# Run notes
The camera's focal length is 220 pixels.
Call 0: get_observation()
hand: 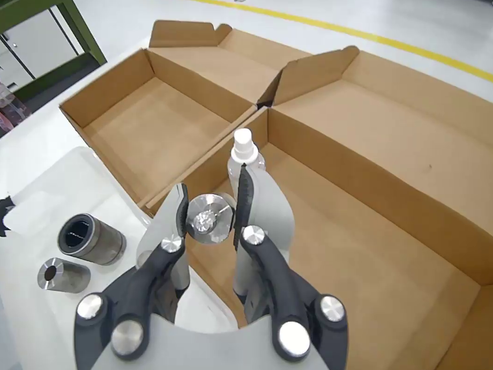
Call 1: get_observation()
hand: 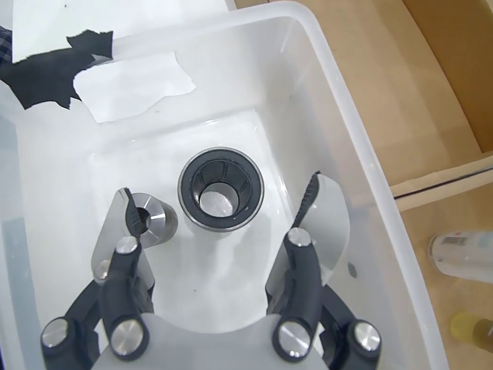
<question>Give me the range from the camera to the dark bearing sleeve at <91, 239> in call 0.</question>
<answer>Somewhere near 25.5 centimetres.</answer>
